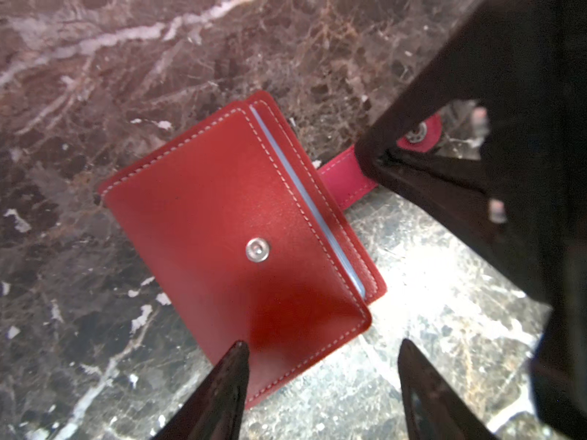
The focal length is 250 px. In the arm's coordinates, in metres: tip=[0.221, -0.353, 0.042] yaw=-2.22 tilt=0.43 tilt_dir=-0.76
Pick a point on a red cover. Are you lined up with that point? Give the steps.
Red cover: at (211, 193)
Going straight down, the gripper lands at: (321, 340)
Gap right in the picture ≈ -0.043 m
Gap up in the picture ≈ 0.058 m
Picture right, in the arm's axes = (cos(yaw), sin(yaw)) = (cos(-2.22), sin(-2.22)) = (-0.605, -0.797)
Picture up, in the arm's axes = (-sin(yaw), cos(yaw)) = (0.797, -0.605)
Move = gap right × picture right + gap up × picture up = -0.043 × (-0.605, -0.797) + 0.058 × (0.797, -0.605) = (0.072, -0.001) m
Goal = tip + move = (0.221, -0.353) + (0.072, -0.001) = (0.293, -0.354) m
Distance to move = √(0.072² + (-0.001)²) = 0.072 m
Lined up (within 0.02 m)? 0.072 ≥ 0.02, so no
